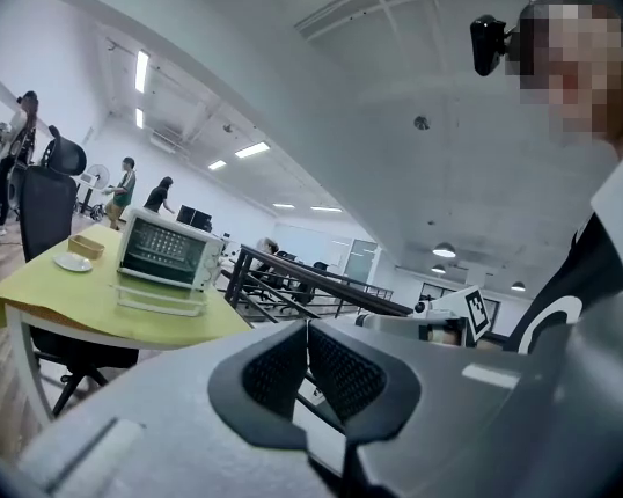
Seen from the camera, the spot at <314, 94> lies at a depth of 139.0 cm.
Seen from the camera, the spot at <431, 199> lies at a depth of 306.8 cm.
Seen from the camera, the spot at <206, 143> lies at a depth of 428.0 cm.
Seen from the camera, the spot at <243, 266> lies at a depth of 157.8 cm.
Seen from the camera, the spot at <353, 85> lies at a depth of 136.3 cm.
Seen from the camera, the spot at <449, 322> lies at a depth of 18.3 cm.
